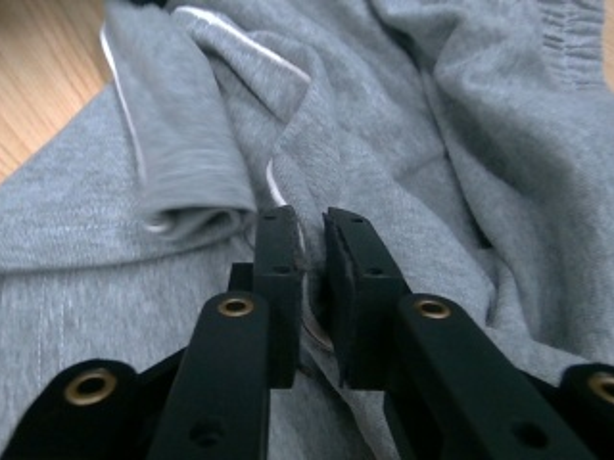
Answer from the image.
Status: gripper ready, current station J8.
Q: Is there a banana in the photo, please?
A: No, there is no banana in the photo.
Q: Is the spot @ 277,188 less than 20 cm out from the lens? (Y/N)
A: Y.
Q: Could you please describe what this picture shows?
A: A black gripper with brass-coloured fittings is positioned over crumpled grey fabric with white trim, lying on a light wooden surface.
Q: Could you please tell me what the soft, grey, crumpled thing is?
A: It is a piece of grey fabric that looks like a garment.
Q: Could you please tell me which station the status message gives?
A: The status message gives station J8.
